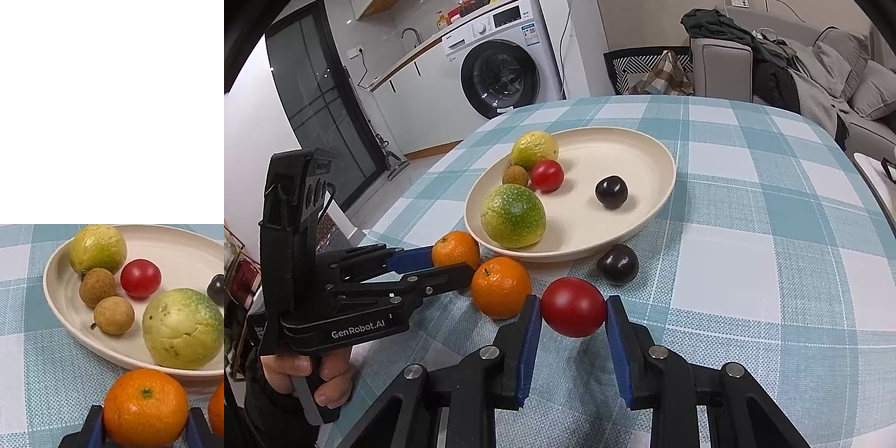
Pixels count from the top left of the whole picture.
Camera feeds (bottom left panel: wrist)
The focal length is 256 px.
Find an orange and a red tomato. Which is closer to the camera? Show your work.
Orange: pixel (146, 407), depth ≈ 10.4 cm
Red tomato: pixel (140, 278), depth ≈ 18.8 cm
Depths: 10.4 < 18.8
Answer: orange
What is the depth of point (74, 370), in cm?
15.6
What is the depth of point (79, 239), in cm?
18.0
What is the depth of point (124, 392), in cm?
11.0
